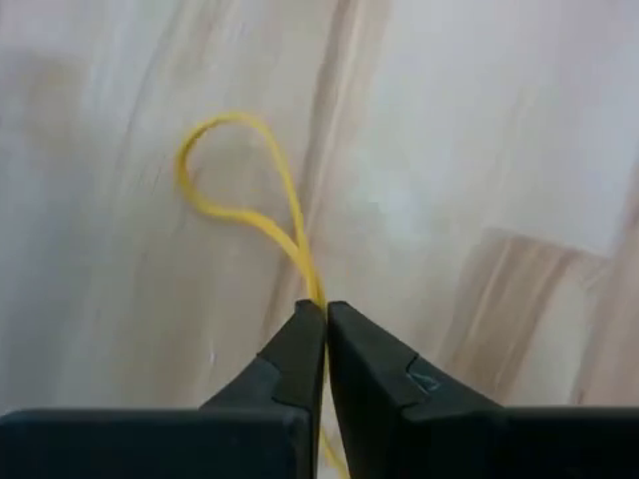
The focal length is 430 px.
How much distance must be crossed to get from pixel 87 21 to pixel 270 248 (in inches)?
3.64

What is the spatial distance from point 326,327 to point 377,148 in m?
0.067

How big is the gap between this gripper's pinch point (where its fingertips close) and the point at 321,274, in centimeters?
2.8

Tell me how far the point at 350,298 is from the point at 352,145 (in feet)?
0.158

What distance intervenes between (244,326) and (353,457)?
6.3 centimetres

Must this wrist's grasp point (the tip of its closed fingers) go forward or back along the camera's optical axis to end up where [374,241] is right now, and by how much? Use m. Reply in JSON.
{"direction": "forward", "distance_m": 0.028}

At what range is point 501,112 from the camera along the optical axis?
14.0cm

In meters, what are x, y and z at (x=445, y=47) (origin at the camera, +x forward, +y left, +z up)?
(0.138, -0.039, 0.060)

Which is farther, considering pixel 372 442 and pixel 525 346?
pixel 525 346

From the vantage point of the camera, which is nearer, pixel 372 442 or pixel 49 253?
pixel 372 442

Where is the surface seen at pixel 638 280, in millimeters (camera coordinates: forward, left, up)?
(143, -100, -13)

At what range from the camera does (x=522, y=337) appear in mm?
141

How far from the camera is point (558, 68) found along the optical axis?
141 mm

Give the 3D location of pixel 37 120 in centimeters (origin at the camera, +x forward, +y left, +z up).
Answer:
(13.0, 9.0, 3.8)

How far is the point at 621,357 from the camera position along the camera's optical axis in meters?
0.143

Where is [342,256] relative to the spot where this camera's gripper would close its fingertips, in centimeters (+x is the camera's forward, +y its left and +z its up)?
(2.7, -0.6, 1.5)

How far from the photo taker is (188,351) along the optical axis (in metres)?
0.134

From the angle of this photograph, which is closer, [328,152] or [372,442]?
[372,442]

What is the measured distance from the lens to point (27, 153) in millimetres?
130

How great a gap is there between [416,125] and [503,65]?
33mm

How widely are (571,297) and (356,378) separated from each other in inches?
3.85

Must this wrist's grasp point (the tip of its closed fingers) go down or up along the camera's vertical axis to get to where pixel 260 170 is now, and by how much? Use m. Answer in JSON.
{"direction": "up", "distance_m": 0.042}

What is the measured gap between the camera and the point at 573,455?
0.038 meters

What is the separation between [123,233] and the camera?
5.21 inches

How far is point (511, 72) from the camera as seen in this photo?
0.140 meters
